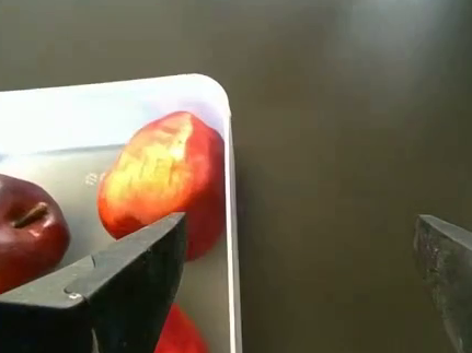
Determine how far the end effector tips are from the apple at (163, 178). 7.8 cm
how much further does the gripper need to advance to be level with the tray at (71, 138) 11.4 cm
Left or right: which way must the jaws travel to line up with the tray? left
